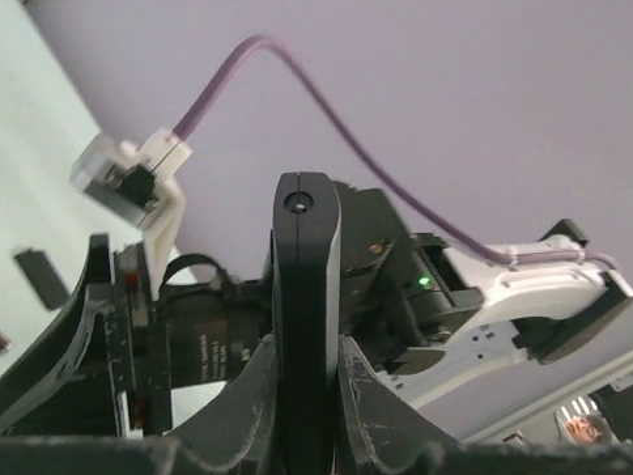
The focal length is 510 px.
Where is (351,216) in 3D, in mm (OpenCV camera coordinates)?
(17, -10, 253)

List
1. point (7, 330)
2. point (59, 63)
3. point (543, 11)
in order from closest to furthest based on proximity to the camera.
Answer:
point (7, 330) < point (543, 11) < point (59, 63)

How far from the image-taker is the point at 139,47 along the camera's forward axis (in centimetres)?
82.9

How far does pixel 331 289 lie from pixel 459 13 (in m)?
0.792

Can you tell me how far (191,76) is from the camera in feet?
2.718

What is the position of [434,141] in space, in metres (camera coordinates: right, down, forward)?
(0.186, -0.149, 0.809)

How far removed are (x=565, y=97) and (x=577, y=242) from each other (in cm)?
42.7

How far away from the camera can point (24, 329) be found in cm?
39.9

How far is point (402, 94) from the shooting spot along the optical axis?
80.4cm

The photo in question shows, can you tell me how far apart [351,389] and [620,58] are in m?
0.862

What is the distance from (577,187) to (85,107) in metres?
0.769

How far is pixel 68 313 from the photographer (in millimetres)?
284

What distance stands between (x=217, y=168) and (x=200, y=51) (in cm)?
18.3

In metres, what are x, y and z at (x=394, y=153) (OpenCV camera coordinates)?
(0.123, -0.131, 0.816)

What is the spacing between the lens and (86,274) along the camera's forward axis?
0.281m

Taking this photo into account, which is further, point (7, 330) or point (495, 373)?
point (495, 373)

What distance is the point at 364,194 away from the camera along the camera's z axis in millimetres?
264

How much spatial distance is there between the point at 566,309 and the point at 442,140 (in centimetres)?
43.0

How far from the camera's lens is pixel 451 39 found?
787 millimetres

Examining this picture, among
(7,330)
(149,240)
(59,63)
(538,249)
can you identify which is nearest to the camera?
(149,240)

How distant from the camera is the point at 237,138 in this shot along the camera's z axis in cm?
83.5

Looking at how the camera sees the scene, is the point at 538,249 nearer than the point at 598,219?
Yes
